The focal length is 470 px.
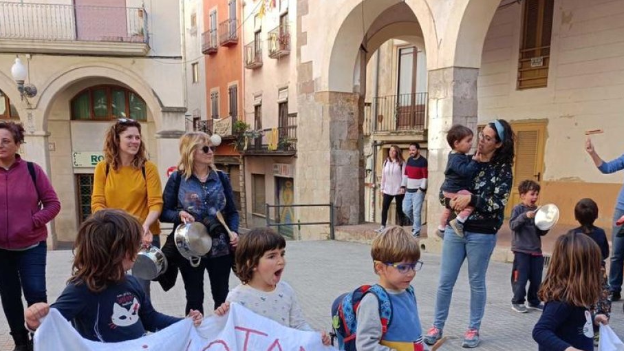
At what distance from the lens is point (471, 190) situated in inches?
153

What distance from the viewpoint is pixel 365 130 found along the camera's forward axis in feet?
64.6

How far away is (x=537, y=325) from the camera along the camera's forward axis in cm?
239

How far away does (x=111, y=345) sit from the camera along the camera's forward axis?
2.21m

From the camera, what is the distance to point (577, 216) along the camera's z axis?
14.2 ft

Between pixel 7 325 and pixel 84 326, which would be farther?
pixel 7 325

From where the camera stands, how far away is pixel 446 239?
160 inches

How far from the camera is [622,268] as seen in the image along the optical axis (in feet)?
16.6

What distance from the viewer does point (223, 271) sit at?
366cm

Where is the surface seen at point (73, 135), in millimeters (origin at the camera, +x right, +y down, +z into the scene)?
(-8248, -1379, 16639)

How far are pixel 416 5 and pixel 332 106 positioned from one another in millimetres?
3063

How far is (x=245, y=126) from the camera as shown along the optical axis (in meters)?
23.8

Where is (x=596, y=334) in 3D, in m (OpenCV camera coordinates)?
(2.43, 1.35, 3.91)

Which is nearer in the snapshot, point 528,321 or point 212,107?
point 528,321

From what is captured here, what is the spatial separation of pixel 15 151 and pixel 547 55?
1084 cm

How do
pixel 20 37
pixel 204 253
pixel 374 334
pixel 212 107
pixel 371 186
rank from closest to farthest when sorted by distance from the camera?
pixel 374 334 < pixel 204 253 < pixel 20 37 < pixel 371 186 < pixel 212 107

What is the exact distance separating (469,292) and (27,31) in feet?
50.2

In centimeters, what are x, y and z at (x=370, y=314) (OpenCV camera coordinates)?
(29, 68, 227)

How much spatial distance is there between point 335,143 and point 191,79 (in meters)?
24.5

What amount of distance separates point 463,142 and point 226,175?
2006mm

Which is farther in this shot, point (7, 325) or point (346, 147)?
point (346, 147)

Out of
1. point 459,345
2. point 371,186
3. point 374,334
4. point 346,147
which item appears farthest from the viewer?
point 371,186

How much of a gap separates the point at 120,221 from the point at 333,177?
9.11m
